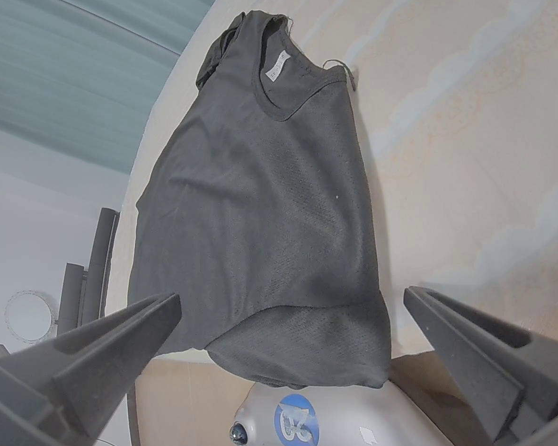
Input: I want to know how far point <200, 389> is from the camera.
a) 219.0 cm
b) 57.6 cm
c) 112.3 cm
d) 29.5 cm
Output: c
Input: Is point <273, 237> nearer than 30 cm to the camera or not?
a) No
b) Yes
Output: b
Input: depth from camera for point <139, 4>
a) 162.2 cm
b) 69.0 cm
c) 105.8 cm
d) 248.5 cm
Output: c
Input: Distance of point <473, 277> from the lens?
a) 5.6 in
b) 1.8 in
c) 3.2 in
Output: c
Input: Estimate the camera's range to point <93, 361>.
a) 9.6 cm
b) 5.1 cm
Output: b
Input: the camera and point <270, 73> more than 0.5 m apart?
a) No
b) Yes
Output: a
